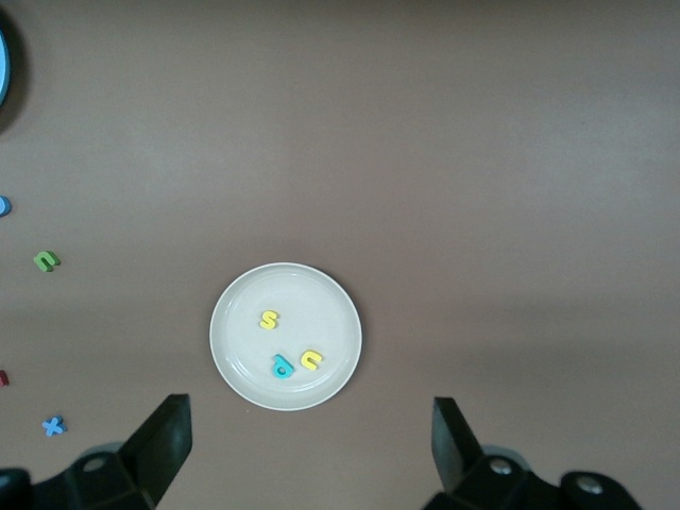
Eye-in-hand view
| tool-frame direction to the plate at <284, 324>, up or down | down |
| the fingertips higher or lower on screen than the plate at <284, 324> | lower |
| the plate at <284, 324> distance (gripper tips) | 15in |
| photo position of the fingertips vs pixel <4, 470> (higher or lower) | higher |
